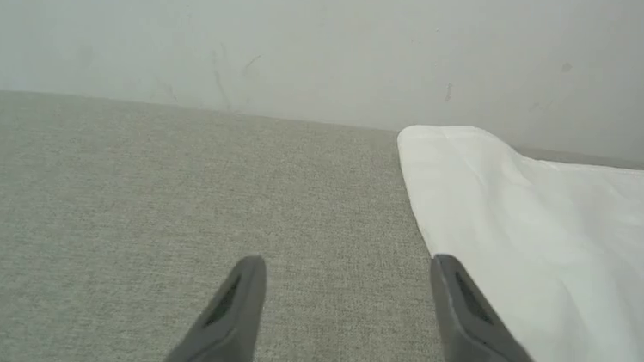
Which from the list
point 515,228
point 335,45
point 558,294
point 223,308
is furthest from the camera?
point 335,45

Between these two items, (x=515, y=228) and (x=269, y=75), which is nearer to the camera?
(x=515, y=228)

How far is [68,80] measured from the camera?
53.0 centimetres

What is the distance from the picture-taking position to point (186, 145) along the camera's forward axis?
0.30 meters

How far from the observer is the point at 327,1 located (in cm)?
45.1

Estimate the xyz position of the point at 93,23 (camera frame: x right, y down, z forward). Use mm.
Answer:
(-246, -170, 489)

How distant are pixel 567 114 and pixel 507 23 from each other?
0.14 m

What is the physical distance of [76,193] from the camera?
23.8 centimetres

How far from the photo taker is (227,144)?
12.10 inches

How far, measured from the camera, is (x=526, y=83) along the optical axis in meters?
0.48

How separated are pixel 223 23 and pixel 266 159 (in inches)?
9.85

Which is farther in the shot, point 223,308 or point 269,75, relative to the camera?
point 269,75

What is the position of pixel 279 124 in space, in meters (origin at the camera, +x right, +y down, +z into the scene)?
(-0.034, -0.045, 0.352)

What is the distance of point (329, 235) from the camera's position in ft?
0.71

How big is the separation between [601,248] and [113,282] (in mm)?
236

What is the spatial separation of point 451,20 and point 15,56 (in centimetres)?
49.3

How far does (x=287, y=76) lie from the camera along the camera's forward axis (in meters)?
0.50

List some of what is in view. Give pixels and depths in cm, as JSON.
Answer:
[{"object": "garment", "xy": [619, 286], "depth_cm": 18.2}]
